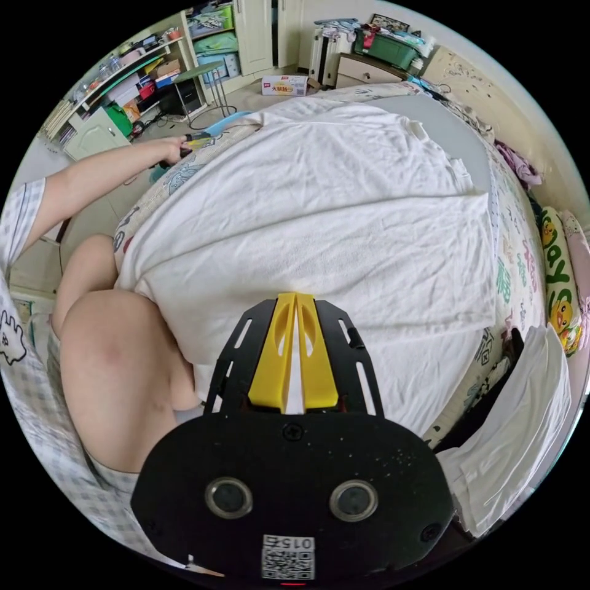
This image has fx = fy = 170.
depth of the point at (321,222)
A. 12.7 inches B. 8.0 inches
B
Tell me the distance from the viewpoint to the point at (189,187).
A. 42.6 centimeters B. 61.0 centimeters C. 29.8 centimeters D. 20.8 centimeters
D
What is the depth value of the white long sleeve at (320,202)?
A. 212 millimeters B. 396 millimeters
A
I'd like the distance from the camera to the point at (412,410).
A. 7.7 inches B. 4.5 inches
A
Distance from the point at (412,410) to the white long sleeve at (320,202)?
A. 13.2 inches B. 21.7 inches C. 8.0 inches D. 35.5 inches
A
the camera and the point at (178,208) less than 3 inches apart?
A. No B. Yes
A
